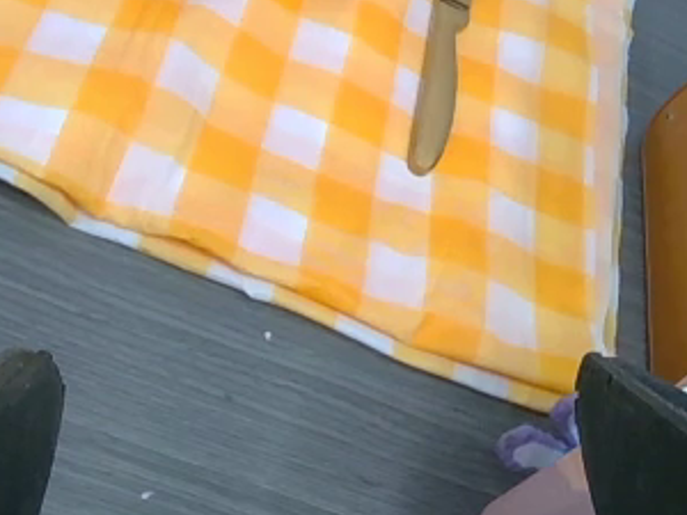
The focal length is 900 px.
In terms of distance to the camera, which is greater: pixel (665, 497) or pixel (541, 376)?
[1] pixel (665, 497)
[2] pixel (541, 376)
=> 2
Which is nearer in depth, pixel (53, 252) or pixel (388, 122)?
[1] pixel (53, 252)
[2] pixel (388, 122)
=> 1
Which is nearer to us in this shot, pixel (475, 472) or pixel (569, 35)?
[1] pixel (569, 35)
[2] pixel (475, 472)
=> 2
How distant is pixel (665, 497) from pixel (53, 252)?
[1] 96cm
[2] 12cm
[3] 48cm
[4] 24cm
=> 4
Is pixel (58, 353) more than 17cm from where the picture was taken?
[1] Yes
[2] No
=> 1
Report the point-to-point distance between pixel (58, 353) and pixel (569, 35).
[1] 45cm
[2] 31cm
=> 2
